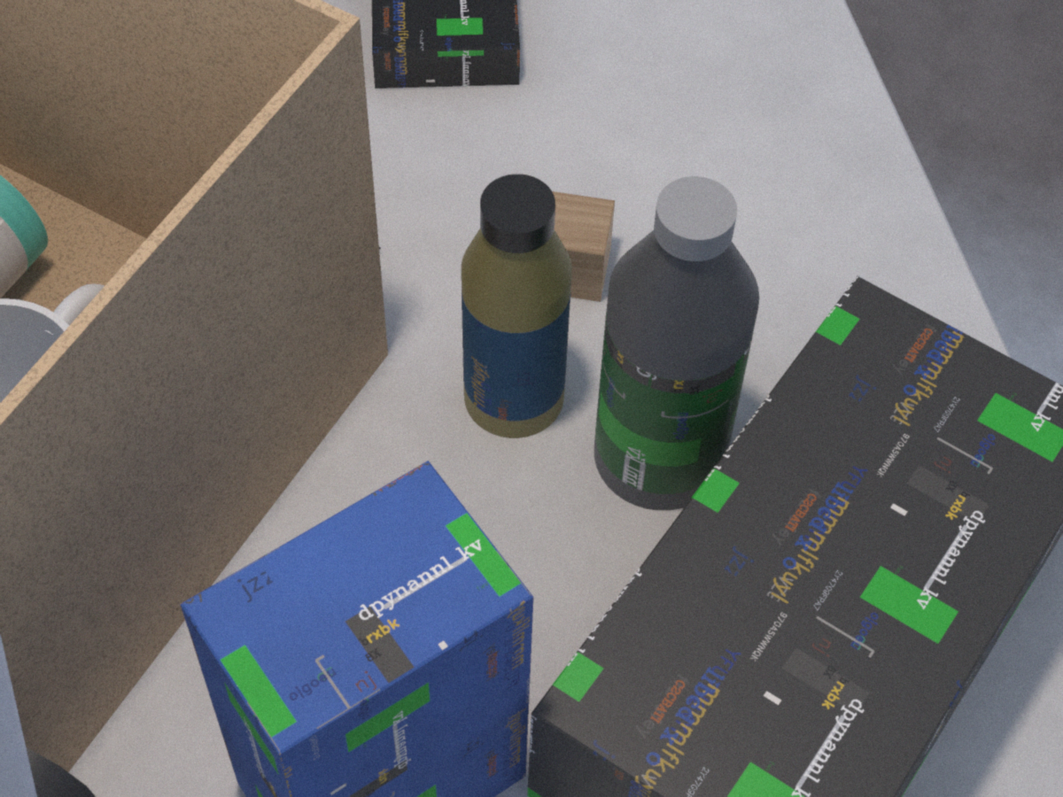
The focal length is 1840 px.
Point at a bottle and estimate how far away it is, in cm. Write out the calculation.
Position in the image: (674, 349)
Endpoints: (604, 331), (748, 355)
Span in pixels = √((748 − 604)² + (355 − 331)²) = 146 px
Real span ≈ 5.8 cm
Depth = focal length × real span ÷ span in pixels = 1840 × 5.8 ÷ 146 = 73.1 cm
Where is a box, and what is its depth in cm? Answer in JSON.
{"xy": [373, 654], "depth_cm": 59.5}
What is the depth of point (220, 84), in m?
0.745
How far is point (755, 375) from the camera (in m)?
0.853
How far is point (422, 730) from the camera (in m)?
0.636
